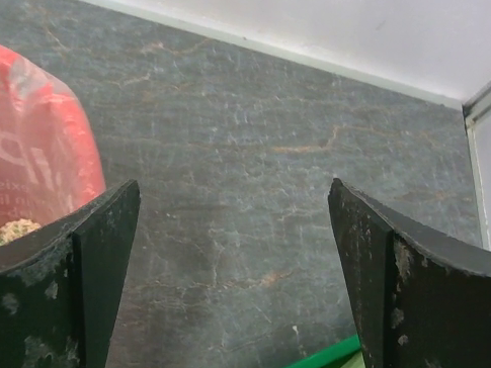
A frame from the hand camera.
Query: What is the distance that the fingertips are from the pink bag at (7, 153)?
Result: About 25.3 cm from the pink bag at (7, 153).
